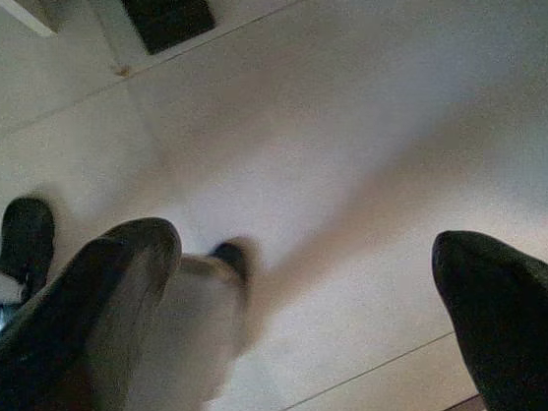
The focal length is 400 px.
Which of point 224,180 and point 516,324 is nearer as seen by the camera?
point 516,324

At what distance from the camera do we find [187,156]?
0.60 meters

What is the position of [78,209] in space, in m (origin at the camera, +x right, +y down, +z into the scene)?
(-0.297, 0.007, 0.601)

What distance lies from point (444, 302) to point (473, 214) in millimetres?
584

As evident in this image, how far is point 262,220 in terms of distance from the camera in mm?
607

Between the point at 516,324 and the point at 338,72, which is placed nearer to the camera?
the point at 516,324

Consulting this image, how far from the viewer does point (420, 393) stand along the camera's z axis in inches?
23.87

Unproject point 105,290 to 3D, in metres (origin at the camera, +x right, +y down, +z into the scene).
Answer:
(-0.027, 0.014, 0.064)

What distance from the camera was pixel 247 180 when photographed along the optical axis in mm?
605

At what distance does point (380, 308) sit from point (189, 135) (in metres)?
0.39

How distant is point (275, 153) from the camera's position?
607 millimetres

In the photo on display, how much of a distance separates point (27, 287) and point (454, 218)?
620mm

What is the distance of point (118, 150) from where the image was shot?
0.60 m

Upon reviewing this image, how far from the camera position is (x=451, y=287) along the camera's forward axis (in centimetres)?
9.0

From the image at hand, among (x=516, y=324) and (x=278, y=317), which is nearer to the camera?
(x=516, y=324)

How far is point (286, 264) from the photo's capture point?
0.61 meters

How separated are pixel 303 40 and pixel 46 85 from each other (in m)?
0.39

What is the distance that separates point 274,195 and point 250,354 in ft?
0.82

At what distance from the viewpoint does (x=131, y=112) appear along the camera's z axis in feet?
1.96

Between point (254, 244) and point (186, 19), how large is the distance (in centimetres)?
34.9

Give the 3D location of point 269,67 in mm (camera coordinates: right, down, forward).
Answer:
(-7, -209, 604)
